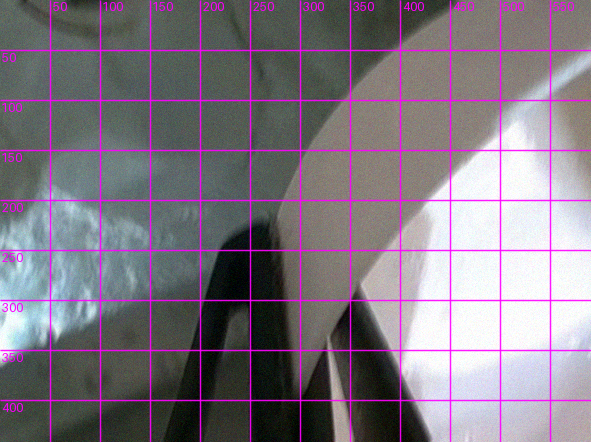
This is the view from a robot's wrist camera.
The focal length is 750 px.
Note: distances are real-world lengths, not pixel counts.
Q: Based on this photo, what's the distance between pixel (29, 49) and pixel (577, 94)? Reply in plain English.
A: Roughly 14.4 inches.
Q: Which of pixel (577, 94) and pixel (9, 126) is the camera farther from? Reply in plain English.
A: Pixel (9, 126) is farther.
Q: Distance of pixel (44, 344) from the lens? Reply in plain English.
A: It's about 17.1 inches away.
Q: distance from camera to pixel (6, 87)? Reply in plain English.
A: Somewhere near 17.3 inches.
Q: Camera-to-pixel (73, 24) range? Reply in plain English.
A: 18.1 inches, roughly.
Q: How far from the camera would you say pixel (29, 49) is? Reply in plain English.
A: Approximately 17.6 inches.
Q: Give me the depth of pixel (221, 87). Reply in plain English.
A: About 19.3 inches.
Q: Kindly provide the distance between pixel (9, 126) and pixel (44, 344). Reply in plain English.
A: Roughly 5.3 inches in a straight line.
